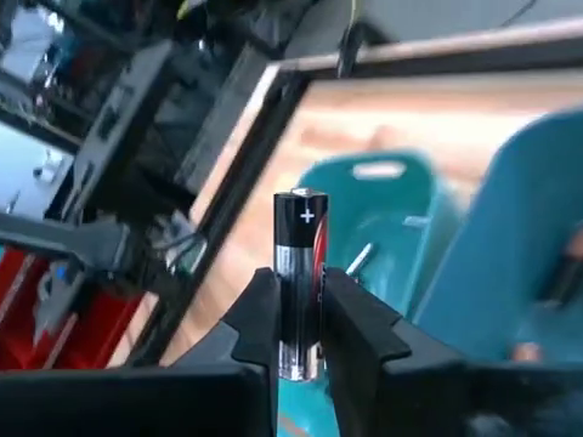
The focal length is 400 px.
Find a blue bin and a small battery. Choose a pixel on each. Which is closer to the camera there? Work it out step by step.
Blue bin: at (567, 168), depth ≈ 21.2 cm
Small battery: at (300, 204), depth ≈ 9.2 cm
Compare the depths: 9.2 < 21.2
Answer: small battery
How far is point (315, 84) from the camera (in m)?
0.573
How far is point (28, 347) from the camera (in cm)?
210.8
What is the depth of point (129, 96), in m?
0.991
